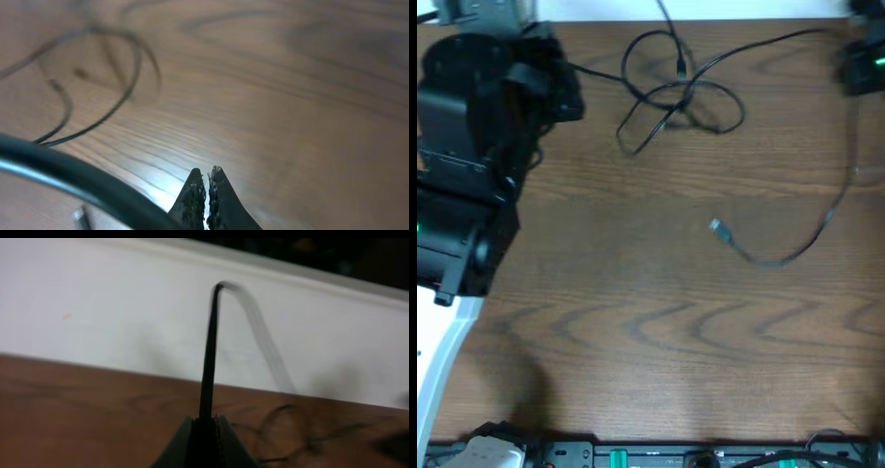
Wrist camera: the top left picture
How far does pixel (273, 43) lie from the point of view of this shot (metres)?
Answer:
~0.257 m
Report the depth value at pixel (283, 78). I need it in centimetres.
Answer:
~25.3 cm
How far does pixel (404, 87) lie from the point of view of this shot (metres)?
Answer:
~0.224 m
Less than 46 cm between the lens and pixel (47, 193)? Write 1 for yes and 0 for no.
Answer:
1
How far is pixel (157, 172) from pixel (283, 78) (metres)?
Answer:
~0.205 m
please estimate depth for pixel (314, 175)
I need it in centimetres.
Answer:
~24.0 cm
